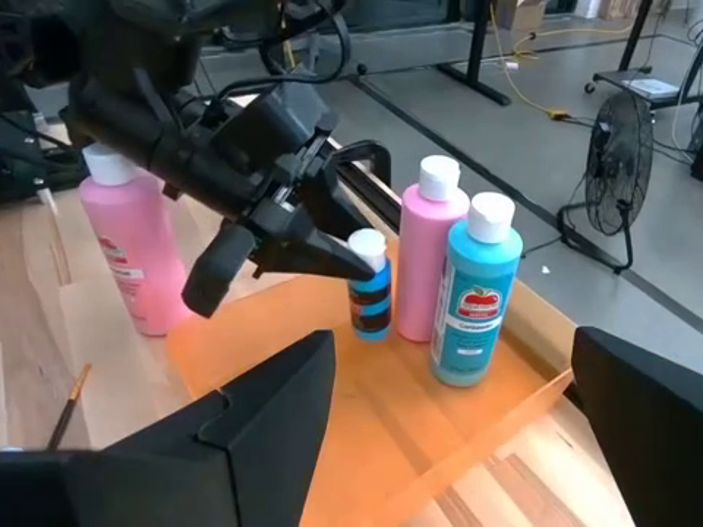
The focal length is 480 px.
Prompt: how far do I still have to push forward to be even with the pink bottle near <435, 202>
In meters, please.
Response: 0.229 m along the approach axis.

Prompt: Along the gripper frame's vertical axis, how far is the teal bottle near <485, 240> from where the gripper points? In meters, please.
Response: Go 0.036 m down.

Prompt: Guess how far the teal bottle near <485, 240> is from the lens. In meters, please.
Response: 0.298 m or so.

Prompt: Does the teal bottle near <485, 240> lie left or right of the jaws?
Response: Right.

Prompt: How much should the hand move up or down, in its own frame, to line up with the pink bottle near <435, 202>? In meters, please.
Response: Move the gripper 0.021 m down.

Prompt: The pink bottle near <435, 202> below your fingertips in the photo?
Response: No.

